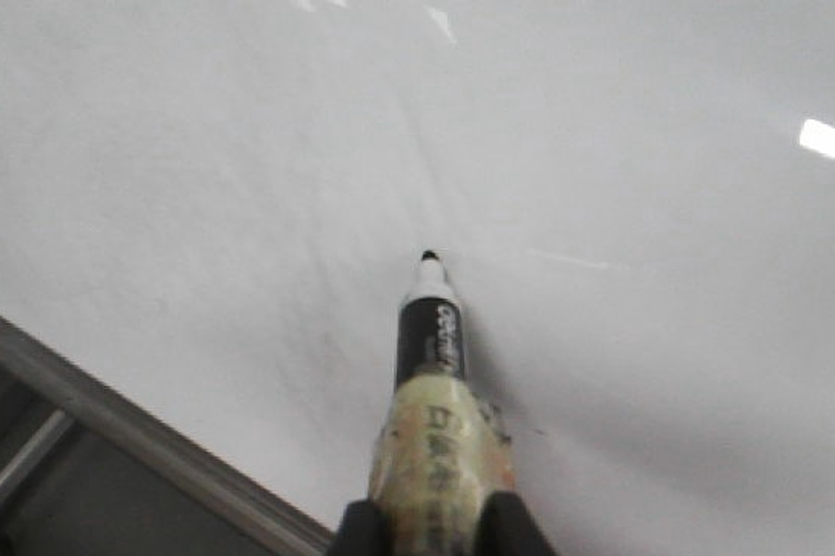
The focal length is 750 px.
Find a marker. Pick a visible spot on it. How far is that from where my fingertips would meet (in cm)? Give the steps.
Where the fingertips would meet: pixel (433, 555), depth: about 11.7 cm
Marker: pixel (442, 451), depth: about 11.8 cm
Ahead = object depth - fingertip depth = 11.8 - 11.7 = 0.1 cm
Right of the fingertips: about 0.1 cm
Down from the fingertips: about -1.6 cm
Distance = sqrt(ahead^2 + right^2 + down^2) = sqrt(0.1^2 + 0.1^2 + (-1.6)^2) = 1.6 cm
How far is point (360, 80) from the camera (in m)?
0.182
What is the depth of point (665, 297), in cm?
16.2
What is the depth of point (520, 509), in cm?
10.9
